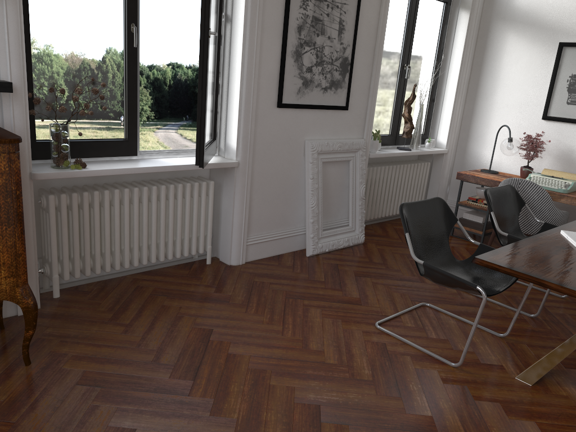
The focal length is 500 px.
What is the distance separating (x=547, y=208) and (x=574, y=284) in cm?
238

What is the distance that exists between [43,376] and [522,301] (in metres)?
2.93

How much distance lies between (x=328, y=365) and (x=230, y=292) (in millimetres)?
1123

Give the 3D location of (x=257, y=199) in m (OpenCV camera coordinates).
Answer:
(-0.26, -0.24, 4.29)

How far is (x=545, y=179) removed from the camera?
5041 millimetres

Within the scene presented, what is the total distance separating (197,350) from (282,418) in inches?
29.7

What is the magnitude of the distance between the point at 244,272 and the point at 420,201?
1.58 meters

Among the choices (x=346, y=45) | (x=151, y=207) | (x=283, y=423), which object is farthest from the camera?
(x=346, y=45)

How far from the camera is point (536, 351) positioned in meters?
3.30

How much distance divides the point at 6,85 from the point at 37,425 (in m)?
1.72

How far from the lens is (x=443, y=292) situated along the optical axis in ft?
13.5

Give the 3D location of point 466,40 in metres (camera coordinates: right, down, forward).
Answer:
(2.09, -2.18, 5.85)

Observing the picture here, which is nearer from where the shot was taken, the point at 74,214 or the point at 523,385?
the point at 523,385

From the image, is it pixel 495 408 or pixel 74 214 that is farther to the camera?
pixel 74 214

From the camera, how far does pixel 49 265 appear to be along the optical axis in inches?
133

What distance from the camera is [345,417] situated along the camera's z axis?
2477 millimetres

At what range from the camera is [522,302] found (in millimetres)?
3319

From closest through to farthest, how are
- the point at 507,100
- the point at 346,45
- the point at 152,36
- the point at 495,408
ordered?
the point at 495,408 < the point at 346,45 < the point at 507,100 < the point at 152,36

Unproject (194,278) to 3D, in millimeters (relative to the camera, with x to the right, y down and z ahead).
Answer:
(-737, 406, 3950)

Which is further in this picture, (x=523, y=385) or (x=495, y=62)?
(x=495, y=62)

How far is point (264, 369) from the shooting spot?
2.82m

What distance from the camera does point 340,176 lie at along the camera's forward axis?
495cm

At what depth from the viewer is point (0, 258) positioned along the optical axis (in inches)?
94.4
